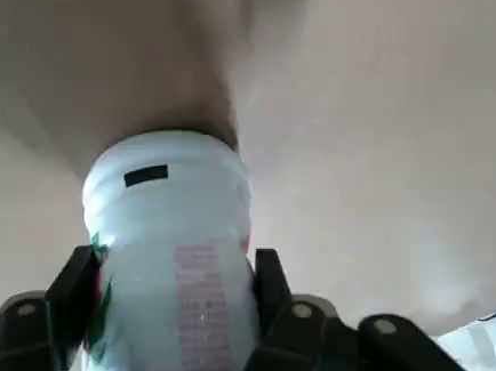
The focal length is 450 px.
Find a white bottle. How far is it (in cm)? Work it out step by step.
Pixel: (168, 193)
Edge pixels: (102, 260), (246, 260)
Apparent span = 246 - 102 = 144 px
True span ≈ 4.3 cm
Distance from the camera = focal length × true span / apparent span = 450 × 4.3 / 144 = 13.4 cm
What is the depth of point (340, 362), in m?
0.096
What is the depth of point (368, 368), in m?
0.094
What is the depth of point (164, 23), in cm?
11.5
